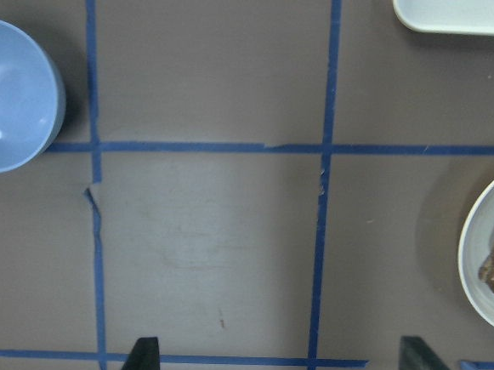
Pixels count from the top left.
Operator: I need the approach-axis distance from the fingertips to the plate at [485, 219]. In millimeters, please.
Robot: Roughly 234 mm
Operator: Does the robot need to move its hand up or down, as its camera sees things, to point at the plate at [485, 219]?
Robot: Up
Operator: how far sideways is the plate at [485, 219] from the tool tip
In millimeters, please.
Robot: Right by 223 mm
